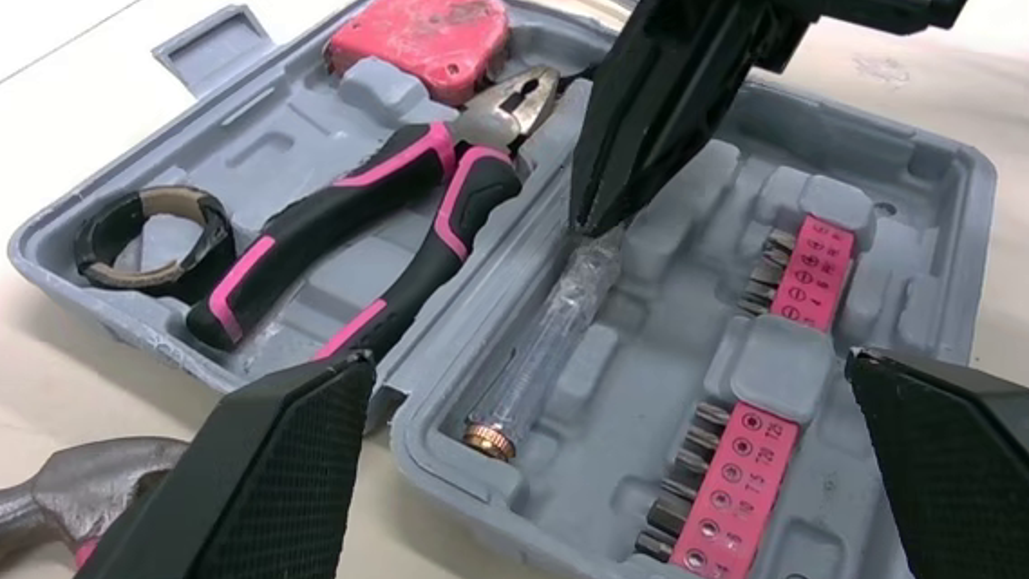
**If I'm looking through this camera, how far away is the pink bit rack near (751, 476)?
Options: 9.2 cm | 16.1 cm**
16.1 cm

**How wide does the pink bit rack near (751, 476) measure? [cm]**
1.6 cm.

